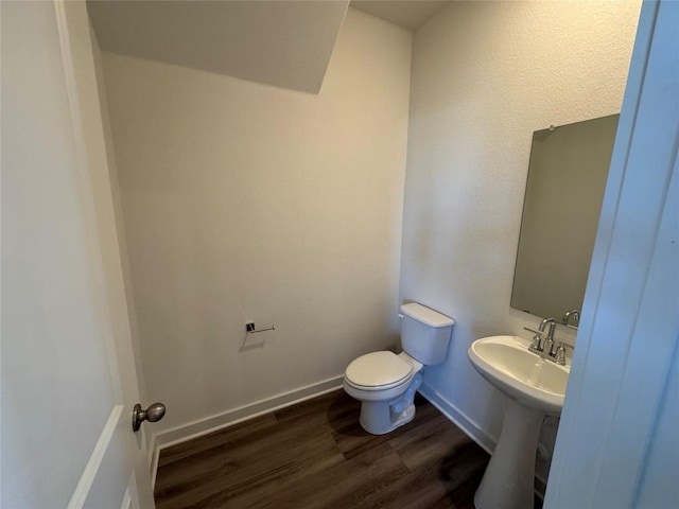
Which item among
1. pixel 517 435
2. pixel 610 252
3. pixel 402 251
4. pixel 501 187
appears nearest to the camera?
pixel 610 252

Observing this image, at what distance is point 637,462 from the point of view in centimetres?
39

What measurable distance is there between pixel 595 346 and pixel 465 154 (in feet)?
4.71

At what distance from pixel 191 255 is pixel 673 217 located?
1.76m

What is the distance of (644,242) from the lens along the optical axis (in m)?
0.38

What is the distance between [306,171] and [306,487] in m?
1.84

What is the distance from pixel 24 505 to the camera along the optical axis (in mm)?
317

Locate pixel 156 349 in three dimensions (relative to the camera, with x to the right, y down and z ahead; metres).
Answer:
(-1.06, 0.55, 1.52)

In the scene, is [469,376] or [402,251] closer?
[469,376]

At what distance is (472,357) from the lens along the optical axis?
1.21 m

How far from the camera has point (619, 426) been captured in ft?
1.35

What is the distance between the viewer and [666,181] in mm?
352

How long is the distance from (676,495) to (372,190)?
183 centimetres

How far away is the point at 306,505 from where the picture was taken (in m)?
1.32

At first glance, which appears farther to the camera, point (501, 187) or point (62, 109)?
point (501, 187)

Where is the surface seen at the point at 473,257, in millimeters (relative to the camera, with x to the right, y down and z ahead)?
(829, 16, 1609)

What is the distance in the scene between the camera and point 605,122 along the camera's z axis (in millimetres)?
1074

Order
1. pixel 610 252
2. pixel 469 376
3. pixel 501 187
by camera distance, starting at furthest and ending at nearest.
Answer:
pixel 469 376, pixel 501 187, pixel 610 252

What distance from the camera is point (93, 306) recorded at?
54 centimetres

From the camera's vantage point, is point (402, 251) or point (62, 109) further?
point (402, 251)

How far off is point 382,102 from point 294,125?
2.29 ft

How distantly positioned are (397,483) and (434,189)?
1.78m

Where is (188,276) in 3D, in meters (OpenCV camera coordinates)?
(-0.89, 0.13, 1.53)
